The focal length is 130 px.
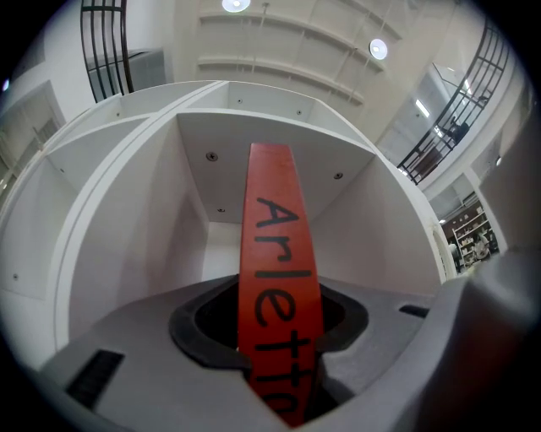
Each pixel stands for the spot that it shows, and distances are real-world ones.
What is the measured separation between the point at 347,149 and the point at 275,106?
31.6cm

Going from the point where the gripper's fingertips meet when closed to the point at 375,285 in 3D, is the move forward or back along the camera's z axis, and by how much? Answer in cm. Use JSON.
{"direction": "forward", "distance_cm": 2.0}

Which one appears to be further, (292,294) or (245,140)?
(245,140)

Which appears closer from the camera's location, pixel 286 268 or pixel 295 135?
pixel 286 268

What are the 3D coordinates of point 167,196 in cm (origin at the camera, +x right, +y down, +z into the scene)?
(-10.7, -1.9, 11.1)

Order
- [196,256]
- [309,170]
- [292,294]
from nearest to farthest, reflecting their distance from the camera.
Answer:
[292,294], [309,170], [196,256]

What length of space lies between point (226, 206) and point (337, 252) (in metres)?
0.23

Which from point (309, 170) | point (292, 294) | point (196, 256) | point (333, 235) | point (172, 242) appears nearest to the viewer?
point (292, 294)

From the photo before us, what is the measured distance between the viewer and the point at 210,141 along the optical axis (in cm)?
12.7

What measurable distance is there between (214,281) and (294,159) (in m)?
0.16

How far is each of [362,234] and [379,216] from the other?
3.9cm

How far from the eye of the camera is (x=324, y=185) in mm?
202

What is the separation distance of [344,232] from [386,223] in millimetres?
81

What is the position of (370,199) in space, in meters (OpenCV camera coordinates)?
(0.144, -0.021, 0.156)

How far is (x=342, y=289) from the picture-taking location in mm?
60

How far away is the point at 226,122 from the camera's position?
0.365 ft

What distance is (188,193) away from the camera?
6.41 inches

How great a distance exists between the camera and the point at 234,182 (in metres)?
0.19

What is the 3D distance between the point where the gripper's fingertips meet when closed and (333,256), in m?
0.17

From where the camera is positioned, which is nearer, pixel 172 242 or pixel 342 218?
pixel 172 242

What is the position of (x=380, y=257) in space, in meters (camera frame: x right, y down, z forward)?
(0.143, 0.057, 0.131)

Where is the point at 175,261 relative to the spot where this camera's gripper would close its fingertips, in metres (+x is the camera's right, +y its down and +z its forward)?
(-0.124, 0.004, 0.020)

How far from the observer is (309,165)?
0.17 m

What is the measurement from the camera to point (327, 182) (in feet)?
0.64

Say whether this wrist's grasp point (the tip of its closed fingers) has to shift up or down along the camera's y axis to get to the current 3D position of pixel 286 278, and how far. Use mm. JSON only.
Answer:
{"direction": "up", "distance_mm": 19}

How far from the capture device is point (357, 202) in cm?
18.1

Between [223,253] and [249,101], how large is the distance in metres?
0.43
